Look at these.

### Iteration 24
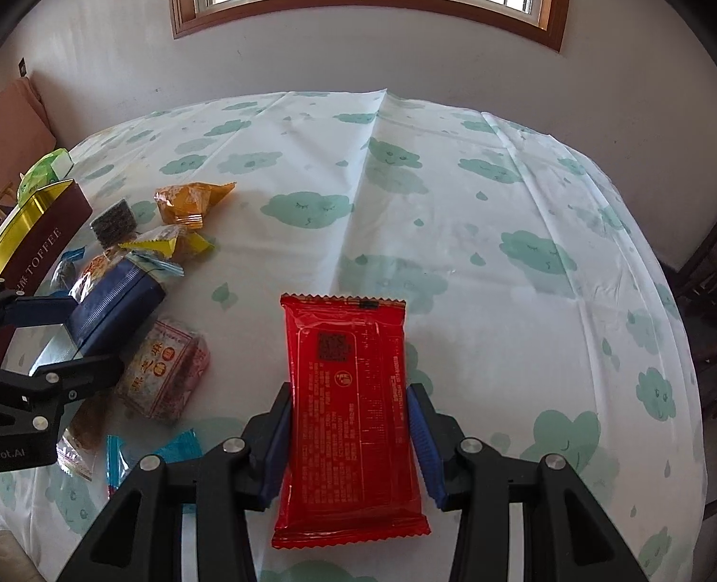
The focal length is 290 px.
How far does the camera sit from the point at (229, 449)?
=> about 0.066 m

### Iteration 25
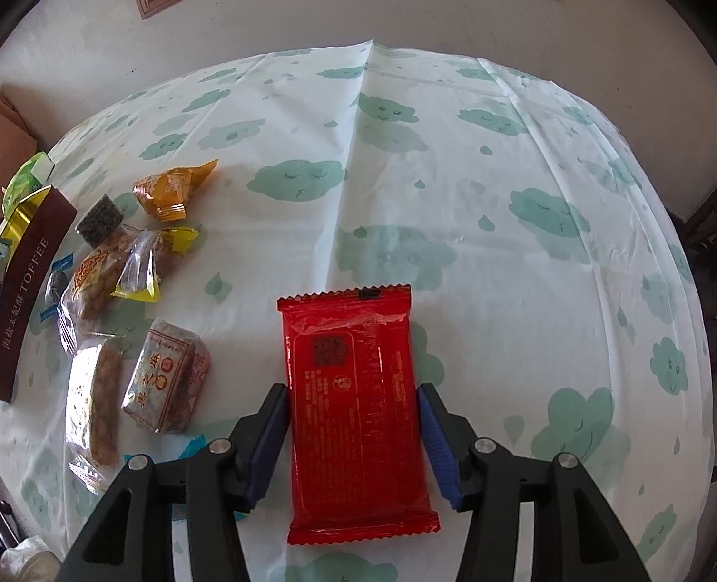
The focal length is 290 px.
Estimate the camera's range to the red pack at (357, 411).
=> about 0.105 m
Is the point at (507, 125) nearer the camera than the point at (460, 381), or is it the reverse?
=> the point at (460, 381)
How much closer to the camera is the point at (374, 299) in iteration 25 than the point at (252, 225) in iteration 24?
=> 0.074 m
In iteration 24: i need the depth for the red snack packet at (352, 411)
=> about 0.102 m
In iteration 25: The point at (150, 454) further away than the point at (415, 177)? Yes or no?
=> no
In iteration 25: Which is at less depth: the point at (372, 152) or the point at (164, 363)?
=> the point at (164, 363)
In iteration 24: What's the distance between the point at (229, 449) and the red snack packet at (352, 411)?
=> about 0.049 m
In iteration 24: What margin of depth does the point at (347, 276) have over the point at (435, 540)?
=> about 0.084 m
